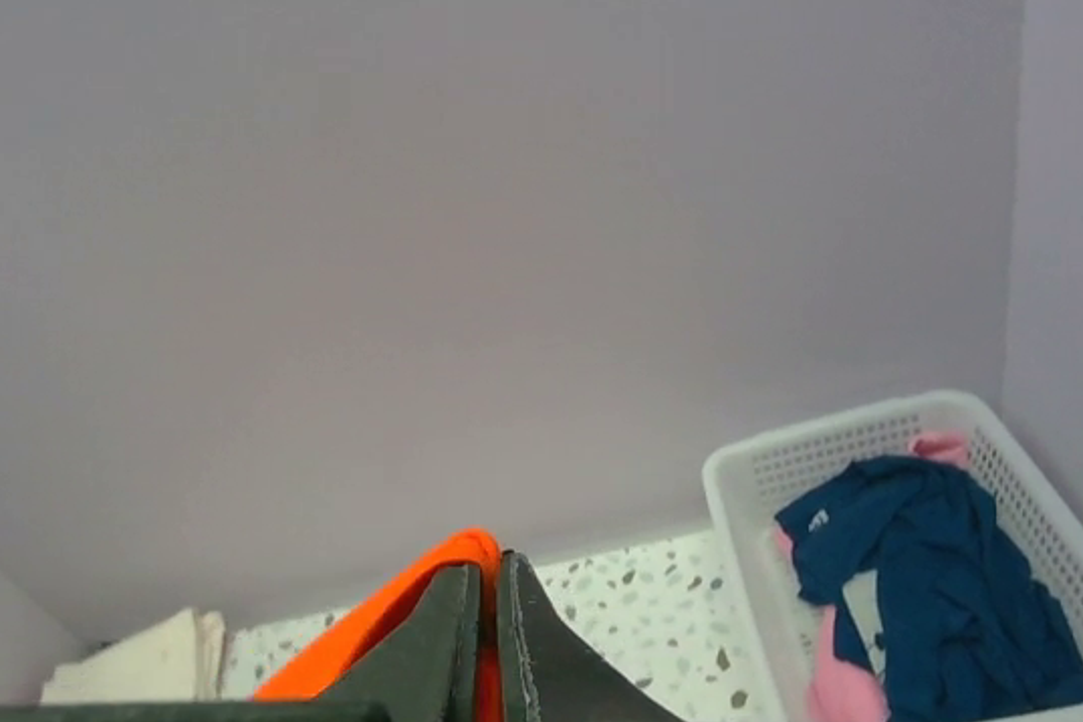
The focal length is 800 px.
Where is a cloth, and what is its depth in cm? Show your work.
Pixel: (979, 642)
Endpoints: (843, 661), (1019, 551)
Apparent span = sqrt((1019 - 843)**2 + (661 - 551)**2) = 208 px
True span ~ 17.7 cm
Distance = focal length * true span / apparent span = 800 * 17.7 / 208 = 68.1 cm
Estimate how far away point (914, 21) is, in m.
0.56
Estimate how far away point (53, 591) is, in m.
1.05
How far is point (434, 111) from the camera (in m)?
0.62
